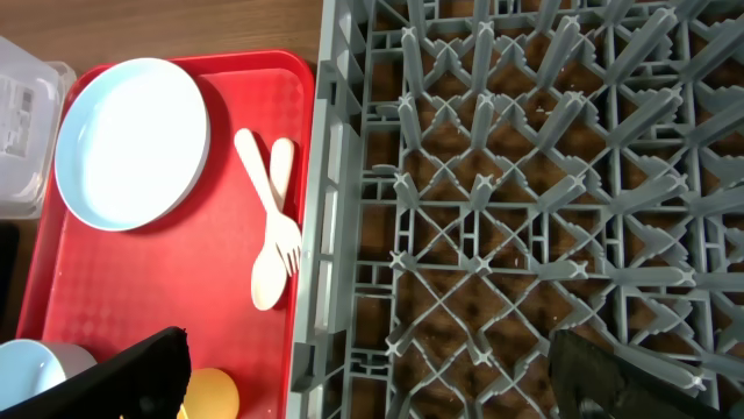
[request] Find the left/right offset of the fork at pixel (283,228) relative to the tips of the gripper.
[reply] Left 7.7 cm.
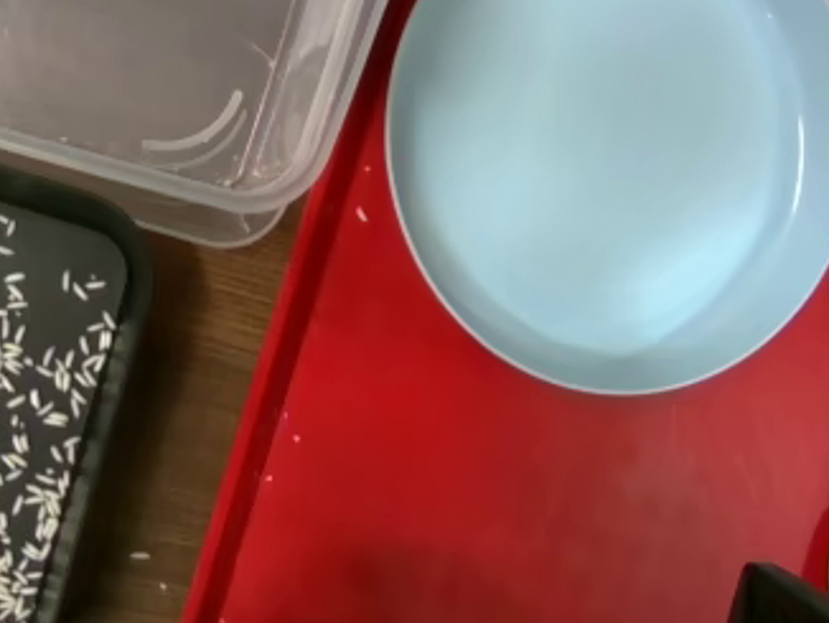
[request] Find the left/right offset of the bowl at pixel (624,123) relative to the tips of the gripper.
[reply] Right 10.9 cm.
